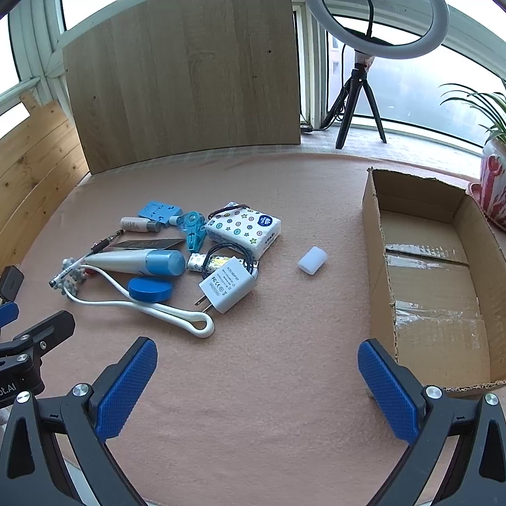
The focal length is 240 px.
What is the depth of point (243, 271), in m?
0.231
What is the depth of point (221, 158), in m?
0.430
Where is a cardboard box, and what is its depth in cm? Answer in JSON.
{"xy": [444, 299], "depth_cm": 21.1}
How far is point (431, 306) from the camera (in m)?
0.210
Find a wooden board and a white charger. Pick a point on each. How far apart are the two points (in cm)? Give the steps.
Wooden board: pixel (163, 78), depth ≈ 35.0 cm
White charger: pixel (230, 281), depth ≈ 22.9 cm
Difference across the image ≈ 44.1 cm
Depth difference = 35.0 − 22.9 = 12.1 cm
Straight-line distance = √(difference across the image² + depth difference²) = √(44.1² + 12.1²) = 45.7 cm
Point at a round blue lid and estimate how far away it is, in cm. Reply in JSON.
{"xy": [146, 289], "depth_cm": 23.1}
